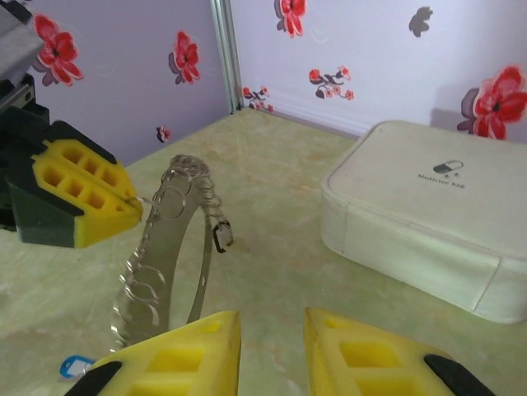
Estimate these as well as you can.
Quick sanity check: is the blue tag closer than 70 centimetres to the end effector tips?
Yes.
